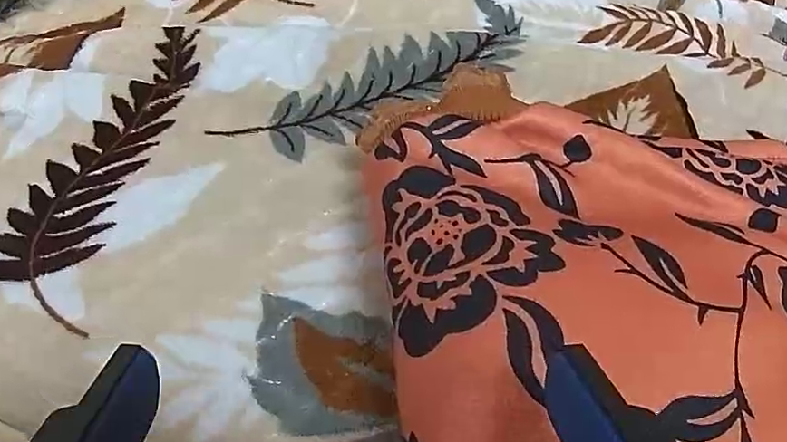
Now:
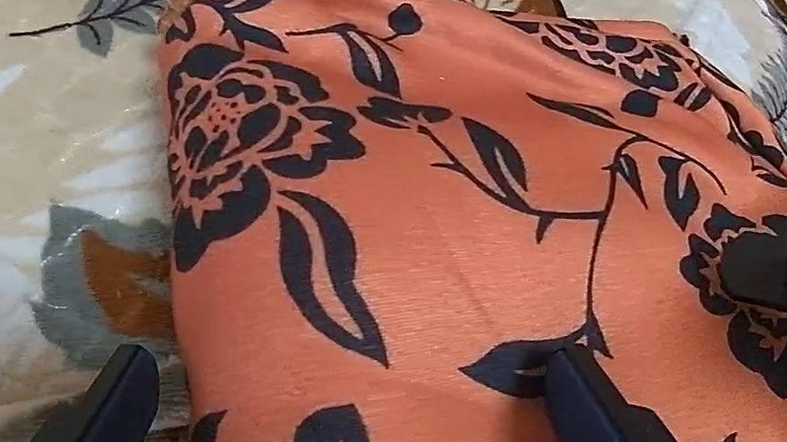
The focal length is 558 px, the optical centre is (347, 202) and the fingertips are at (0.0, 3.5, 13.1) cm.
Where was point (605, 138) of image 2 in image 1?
[738, 251]
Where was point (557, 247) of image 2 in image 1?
[711, 332]
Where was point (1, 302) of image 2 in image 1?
[220, 374]
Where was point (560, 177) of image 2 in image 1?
[709, 280]
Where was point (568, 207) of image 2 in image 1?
[717, 302]
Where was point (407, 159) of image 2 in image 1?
[597, 269]
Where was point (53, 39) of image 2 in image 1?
[248, 140]
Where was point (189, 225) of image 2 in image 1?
[422, 320]
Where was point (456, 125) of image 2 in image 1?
[628, 241]
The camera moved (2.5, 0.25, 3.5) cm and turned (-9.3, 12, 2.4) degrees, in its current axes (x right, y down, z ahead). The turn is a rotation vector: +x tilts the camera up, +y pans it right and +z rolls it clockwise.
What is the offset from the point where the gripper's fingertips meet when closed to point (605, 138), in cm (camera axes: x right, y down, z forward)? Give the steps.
Match in image 1: (738, 251)
Lens distortion: too large to triangulate
Depth by eye ≈ 15.0 cm
Right of the camera ≈ 7.5 cm
Down from the camera ≈ -1.9 cm
From the fingertips = (right, down, depth) − fingertips = (7.5, -1.9, 15.0) − (0.0, 3.5, 13.1) = (7.5, -5.4, 1.9) cm
Is that point where the fingertips would close? no
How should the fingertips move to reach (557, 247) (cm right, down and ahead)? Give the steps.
Match in image 1: (711, 332)
Lens distortion: too large to triangulate
Depth by eye ≈ 11.6 cm
Right of the camera ≈ 4.6 cm
Down from the camera ≈ 1.0 cm
From the fingertips = (right, down, depth) − fingertips = (4.6, 1.0, 11.6) − (0.0, 3.5, 13.1) = (4.6, -2.5, -1.5) cm
Is that point where the fingertips would close? no
